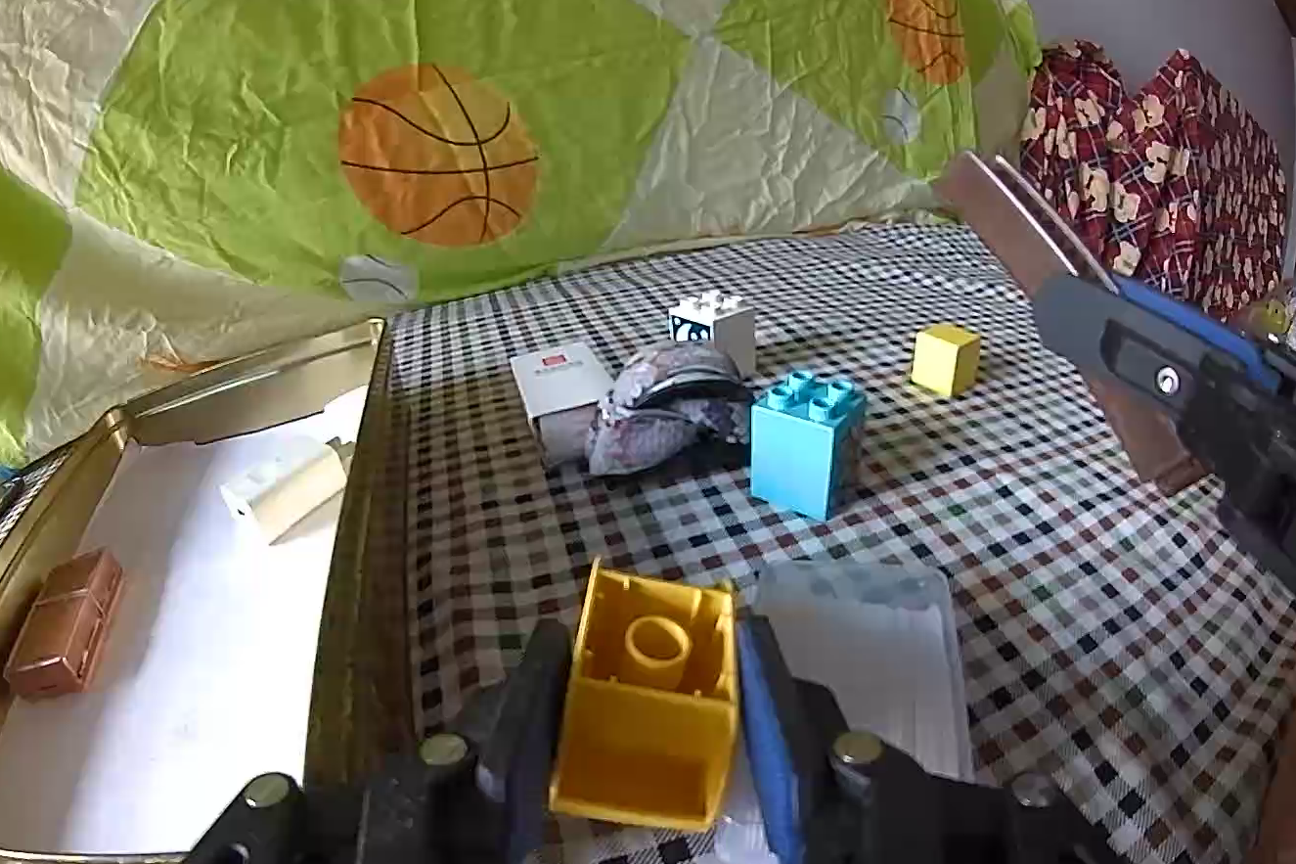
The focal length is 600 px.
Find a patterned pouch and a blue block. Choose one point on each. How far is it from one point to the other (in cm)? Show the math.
Patterned pouch: pixel (658, 413), depth ≈ 21.2 cm
Blue block: pixel (806, 440), depth ≈ 19.3 cm
Gap across the image ≈ 5.0 cm
Depth gap = 21.2 − 19.3 = 1.9 cm
Distance = √(gap across the image² + depth gap²) = √(5.0² + 1.9²) = 5.3 cm
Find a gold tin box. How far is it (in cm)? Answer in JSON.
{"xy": [344, 561], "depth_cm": 13.1}
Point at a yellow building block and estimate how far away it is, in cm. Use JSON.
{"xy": [647, 704], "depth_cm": 10.0}
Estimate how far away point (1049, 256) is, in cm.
10.8
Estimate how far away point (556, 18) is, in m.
0.36
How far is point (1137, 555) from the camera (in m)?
0.17
